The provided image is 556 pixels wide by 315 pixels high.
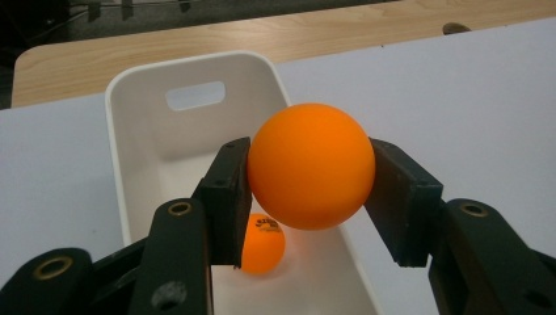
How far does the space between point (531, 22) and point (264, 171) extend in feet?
1.683

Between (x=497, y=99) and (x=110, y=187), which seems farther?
(x=497, y=99)

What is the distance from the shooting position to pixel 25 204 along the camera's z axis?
21.7 cm

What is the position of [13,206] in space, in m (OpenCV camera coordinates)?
(-0.201, 0.037, 0.215)

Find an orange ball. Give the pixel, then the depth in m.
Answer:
(311,164), 0.082 m

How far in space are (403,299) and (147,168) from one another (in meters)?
0.216

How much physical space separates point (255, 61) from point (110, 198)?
0.156m

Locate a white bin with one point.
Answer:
(134, 151)

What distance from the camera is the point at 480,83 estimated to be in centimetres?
33.2

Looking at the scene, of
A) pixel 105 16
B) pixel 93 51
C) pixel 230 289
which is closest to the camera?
pixel 230 289

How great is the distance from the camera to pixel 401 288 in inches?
8.54

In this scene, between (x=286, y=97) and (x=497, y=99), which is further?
(x=497, y=99)

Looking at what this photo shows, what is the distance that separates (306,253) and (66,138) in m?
0.225

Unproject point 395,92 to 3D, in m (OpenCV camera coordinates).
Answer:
(0.128, -0.071, 0.311)

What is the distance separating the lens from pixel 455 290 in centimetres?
6.5

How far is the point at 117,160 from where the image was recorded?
0.138 m

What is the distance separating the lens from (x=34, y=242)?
0.205m

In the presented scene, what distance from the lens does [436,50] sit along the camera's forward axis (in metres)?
0.351

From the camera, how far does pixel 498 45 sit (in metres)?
0.368
